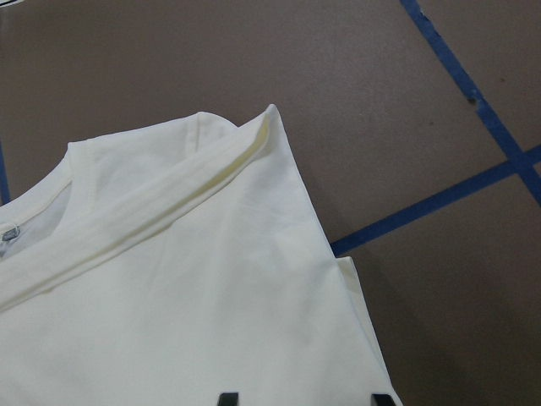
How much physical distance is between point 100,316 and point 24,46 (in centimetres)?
30.9

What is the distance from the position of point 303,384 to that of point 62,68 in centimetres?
37.2

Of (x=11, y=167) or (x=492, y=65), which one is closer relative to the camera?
(x=492, y=65)

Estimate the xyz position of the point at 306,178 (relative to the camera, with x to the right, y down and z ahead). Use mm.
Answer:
(26, -17, 293)

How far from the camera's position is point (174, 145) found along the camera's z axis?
0.333 metres

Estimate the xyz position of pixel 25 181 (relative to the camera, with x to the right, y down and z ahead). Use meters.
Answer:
(-0.234, -0.019, 0.371)

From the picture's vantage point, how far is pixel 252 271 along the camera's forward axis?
10.94 inches

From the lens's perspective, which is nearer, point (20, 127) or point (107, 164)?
point (107, 164)

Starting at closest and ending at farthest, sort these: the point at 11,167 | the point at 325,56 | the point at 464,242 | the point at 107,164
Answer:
the point at 464,242
the point at 325,56
the point at 107,164
the point at 11,167

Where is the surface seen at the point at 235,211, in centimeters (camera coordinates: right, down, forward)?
(-2.7, 0.7, 29.7)

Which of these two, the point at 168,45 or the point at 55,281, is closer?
the point at 55,281

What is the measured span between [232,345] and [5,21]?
0.440 meters

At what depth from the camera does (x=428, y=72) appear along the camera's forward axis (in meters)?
0.286

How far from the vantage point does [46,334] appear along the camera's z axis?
32.2 cm

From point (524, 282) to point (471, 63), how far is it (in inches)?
6.06

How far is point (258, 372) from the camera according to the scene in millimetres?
262

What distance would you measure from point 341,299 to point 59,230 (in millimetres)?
253

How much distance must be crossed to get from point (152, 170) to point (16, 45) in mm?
245

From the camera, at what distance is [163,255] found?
31.0 centimetres

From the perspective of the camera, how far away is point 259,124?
11.40 inches

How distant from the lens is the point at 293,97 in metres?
0.313

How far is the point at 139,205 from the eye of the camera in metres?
0.327

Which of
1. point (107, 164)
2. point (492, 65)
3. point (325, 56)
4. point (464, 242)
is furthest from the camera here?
point (107, 164)
